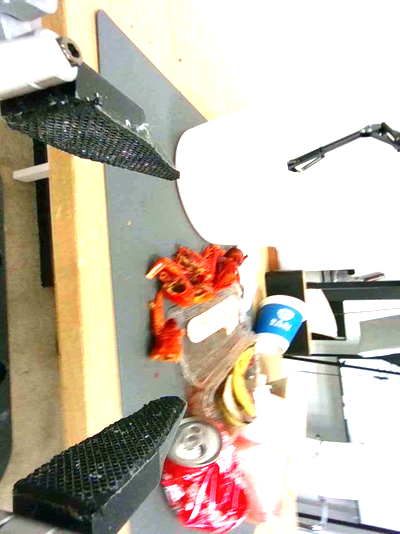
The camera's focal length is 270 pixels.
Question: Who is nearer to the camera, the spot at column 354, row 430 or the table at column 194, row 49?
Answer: The nearer one is the table at column 194, row 49.

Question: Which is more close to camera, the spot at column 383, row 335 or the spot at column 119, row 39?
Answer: Going with the spot at column 119, row 39.

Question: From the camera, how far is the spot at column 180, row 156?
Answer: Approximately 37.5 centimetres.

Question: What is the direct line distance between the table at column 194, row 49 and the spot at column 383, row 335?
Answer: Straight line: 143.4 centimetres.

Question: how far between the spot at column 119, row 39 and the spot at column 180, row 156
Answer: Around 13.6 centimetres, point to point.

